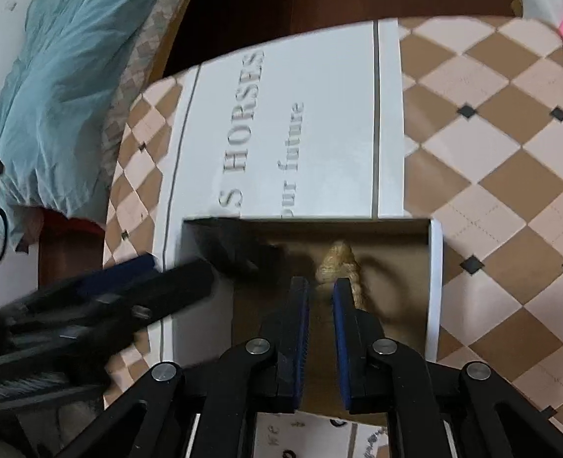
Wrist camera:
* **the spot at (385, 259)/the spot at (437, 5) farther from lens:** the spot at (437, 5)
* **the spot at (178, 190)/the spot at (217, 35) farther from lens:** the spot at (217, 35)
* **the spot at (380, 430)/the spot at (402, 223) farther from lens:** the spot at (380, 430)
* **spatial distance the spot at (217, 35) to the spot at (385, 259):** 116.8 cm
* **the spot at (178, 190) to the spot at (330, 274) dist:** 20.2 cm
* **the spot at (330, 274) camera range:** 21.9 cm
